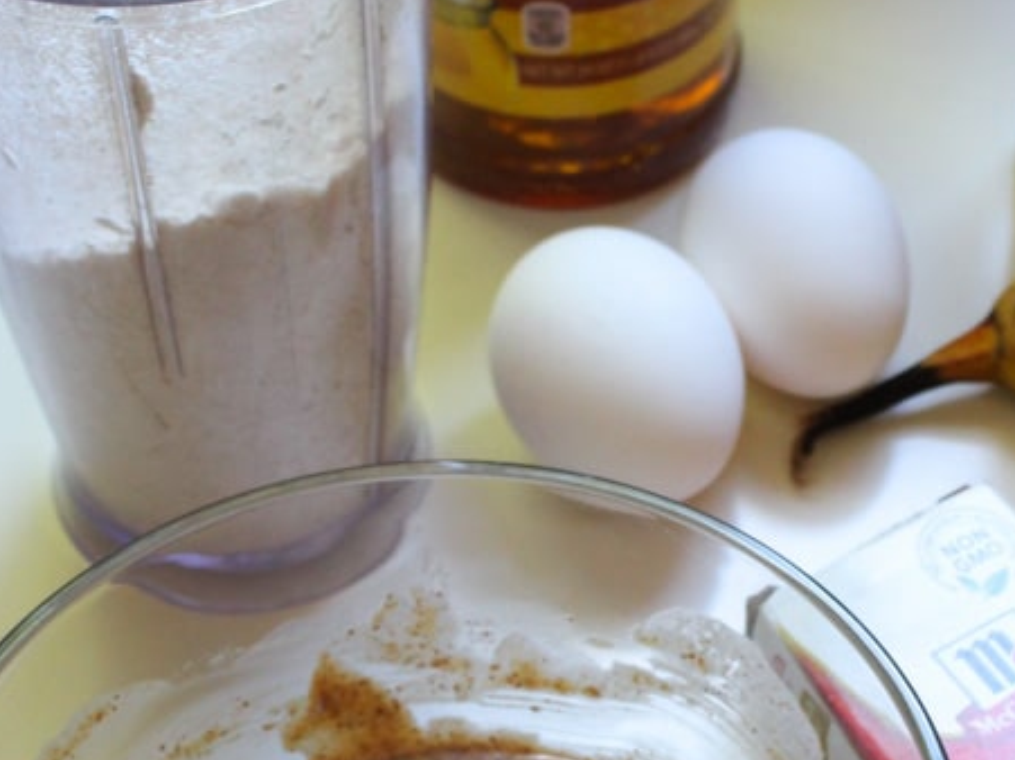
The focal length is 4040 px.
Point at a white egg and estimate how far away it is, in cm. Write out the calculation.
Pixel: (617, 360)
Edge pixels: (525, 255), (716, 475)
Size in pixels = √((716 - 525)² + (475 - 255)²) = 291 px
Physical size ≈ 5.5 cm
Depth = focal length × physical size / size in pixels = 4040 × 5.5 / 291 = 76.4 cm
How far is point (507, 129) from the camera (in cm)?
82.5
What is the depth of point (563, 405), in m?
0.763
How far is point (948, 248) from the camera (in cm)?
84.0
